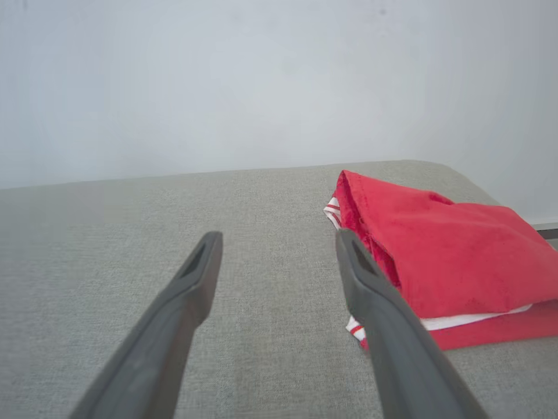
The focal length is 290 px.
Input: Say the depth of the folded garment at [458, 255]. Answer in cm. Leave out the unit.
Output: 22.0
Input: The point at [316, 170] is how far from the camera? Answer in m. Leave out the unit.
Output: 0.438
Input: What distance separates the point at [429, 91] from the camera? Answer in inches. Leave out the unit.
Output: 21.5
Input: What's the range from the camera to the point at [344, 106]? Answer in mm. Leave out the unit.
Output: 556
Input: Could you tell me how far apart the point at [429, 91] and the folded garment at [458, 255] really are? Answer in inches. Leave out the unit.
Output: 17.5
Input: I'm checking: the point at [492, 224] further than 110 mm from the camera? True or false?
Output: True
